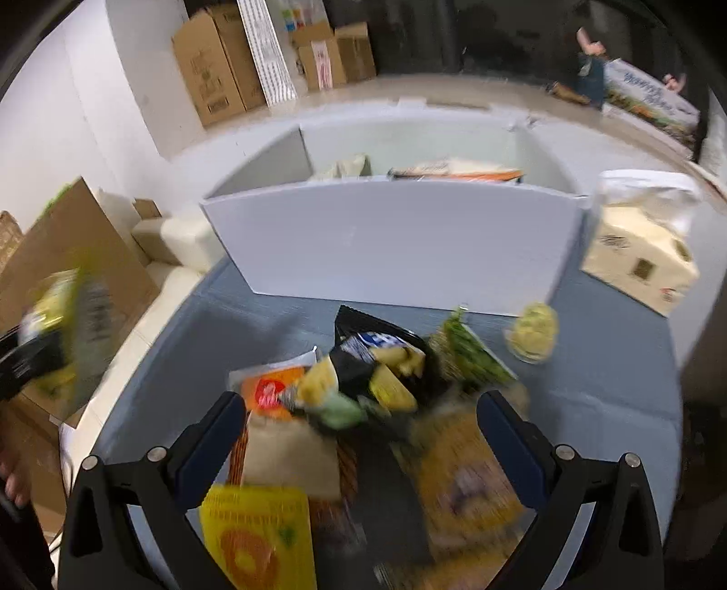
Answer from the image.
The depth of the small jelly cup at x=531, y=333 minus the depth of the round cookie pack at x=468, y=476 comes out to 2.5 inches.
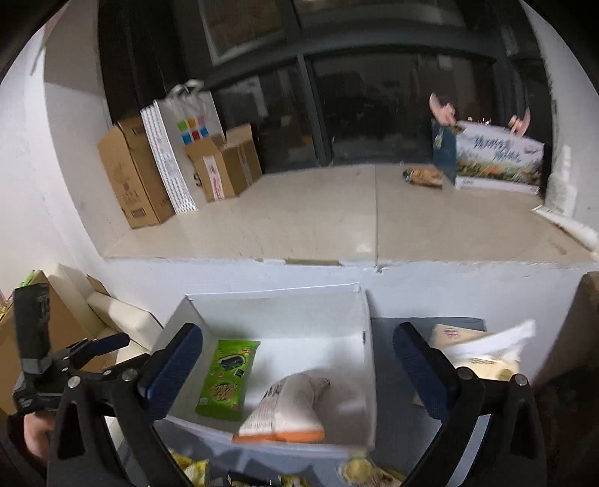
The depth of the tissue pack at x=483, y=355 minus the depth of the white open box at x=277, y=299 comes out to -6.6 inches.
